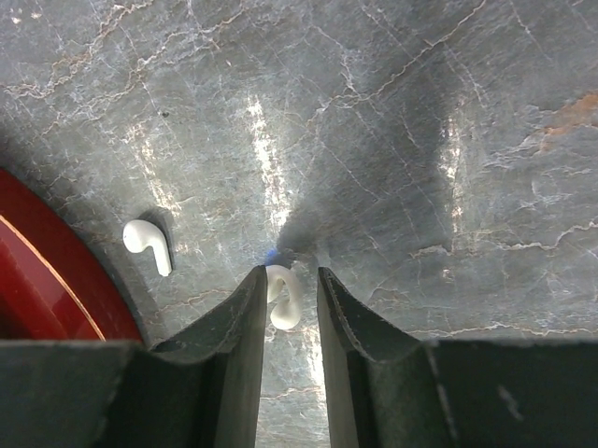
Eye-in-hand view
<question>Say the depth of the surface at [435, 203]. Measure in inches.</question>
<answer>5.3</answer>
<question>Given the surface at [506, 299] and the surface at [17, 337], return the one closer to the camera.</question>
<answer>surface at [506, 299]</answer>
<question>What's the z-distance of the surface at [185, 150] from the camera, in inches?</question>
<answer>6.0</answer>
<question>What's nearer the camera in this picture, the surface at [386, 273] or the surface at [244, 282]?</question>
<answer>surface at [244, 282]</answer>
<question>Tell me the distance from the camera to the surface at [323, 131]. Measure in inches.</question>
<answer>5.3</answer>
<question>Work out how far the surface at [506, 299] is from the surface at [323, 131]. Measure in inches.</question>
<answer>3.8</answer>
